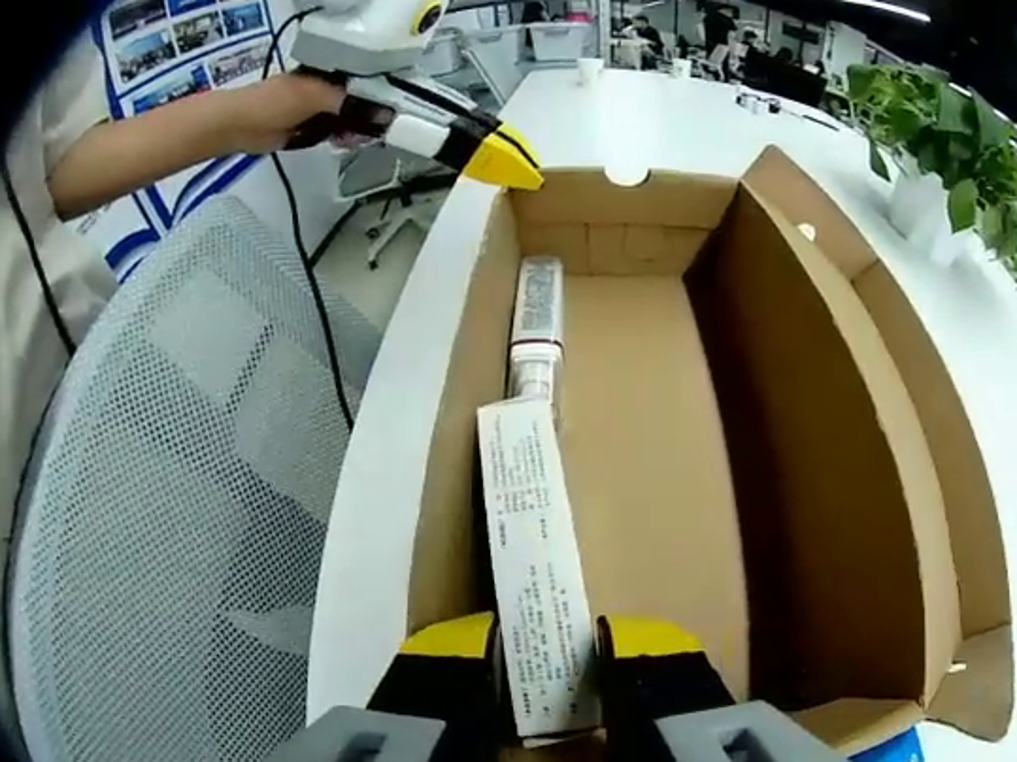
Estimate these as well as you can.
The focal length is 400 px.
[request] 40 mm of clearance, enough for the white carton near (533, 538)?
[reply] Yes
